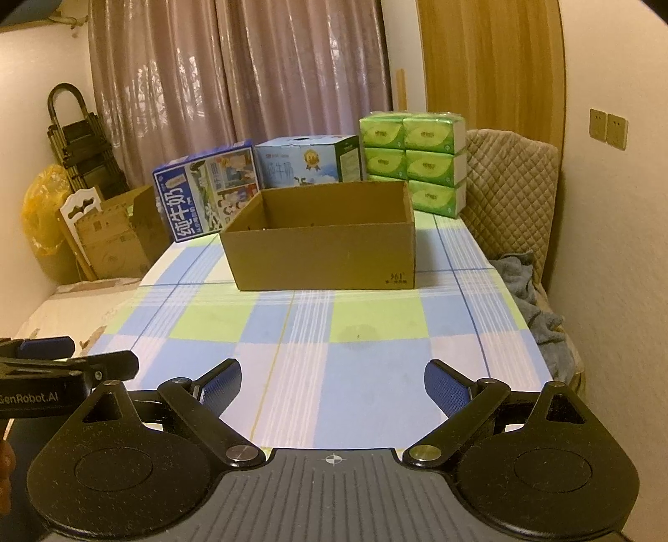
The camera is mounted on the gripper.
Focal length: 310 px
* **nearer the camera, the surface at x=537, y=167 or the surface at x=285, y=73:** The surface at x=537, y=167
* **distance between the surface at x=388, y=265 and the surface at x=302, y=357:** 20.3 cm
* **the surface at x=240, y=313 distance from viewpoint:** 53.5 cm
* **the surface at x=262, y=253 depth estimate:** 52.8 cm
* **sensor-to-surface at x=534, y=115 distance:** 72.1 cm
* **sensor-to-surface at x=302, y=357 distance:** 43.6 cm
